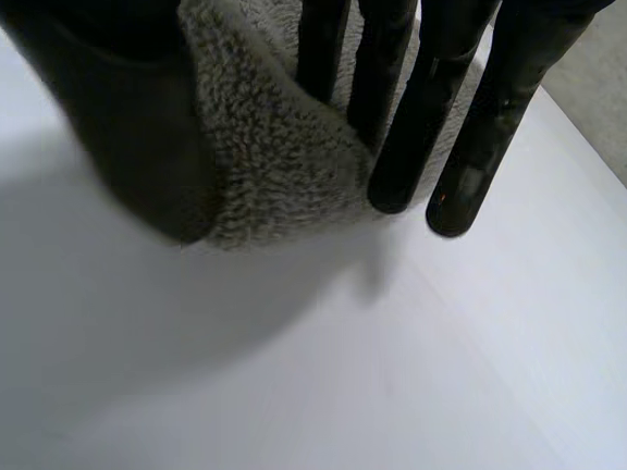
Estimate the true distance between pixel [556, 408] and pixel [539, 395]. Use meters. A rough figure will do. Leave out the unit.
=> 0.01
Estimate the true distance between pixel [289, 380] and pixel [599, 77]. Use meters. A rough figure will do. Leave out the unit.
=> 0.64
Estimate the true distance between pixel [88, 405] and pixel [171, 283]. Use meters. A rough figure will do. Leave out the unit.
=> 0.04
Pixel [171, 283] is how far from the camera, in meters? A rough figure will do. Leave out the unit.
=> 0.12
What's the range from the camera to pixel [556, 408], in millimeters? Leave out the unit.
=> 189
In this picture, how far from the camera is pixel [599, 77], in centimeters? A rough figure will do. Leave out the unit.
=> 56
